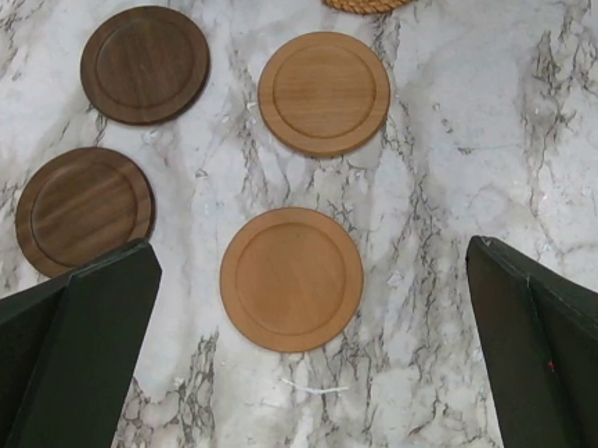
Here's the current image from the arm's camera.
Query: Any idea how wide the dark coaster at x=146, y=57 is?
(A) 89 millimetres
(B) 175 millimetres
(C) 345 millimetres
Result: A
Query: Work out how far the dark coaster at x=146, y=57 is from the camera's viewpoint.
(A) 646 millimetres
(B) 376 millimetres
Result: B
